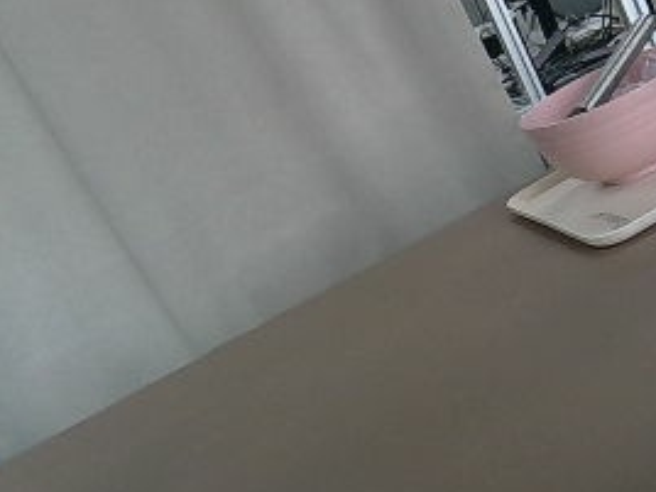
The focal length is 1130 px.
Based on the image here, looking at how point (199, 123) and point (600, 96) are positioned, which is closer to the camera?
point (600, 96)

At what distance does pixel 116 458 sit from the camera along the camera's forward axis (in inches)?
45.70

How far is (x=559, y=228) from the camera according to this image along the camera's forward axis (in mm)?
1094

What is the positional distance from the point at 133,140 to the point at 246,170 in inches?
7.35

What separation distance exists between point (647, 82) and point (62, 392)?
1.157m

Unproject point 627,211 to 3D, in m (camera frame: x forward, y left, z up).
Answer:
(1.064, -0.287, 0.034)

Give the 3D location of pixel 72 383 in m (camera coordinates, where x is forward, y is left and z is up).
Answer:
(1.952, 0.420, -0.229)

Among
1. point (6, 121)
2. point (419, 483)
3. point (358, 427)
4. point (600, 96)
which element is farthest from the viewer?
point (6, 121)

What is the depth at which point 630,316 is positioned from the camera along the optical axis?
0.835 metres

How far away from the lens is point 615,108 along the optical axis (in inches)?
43.30

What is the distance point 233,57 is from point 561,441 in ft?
4.392

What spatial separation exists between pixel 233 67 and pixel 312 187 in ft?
0.778

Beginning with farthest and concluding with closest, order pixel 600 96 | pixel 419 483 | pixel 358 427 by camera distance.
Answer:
1. pixel 600 96
2. pixel 358 427
3. pixel 419 483

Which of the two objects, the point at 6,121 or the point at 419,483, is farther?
the point at 6,121

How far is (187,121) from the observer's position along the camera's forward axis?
1939mm

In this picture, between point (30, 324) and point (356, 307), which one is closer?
point (356, 307)

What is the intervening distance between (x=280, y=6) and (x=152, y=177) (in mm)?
356

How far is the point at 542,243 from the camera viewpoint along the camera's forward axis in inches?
43.62

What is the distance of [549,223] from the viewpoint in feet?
3.709

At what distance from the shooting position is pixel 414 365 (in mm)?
976

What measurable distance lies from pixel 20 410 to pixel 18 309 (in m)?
0.167

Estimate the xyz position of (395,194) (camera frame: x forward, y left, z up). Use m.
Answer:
(2.001, -0.119, 0.091)

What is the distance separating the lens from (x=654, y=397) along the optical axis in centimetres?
70.1
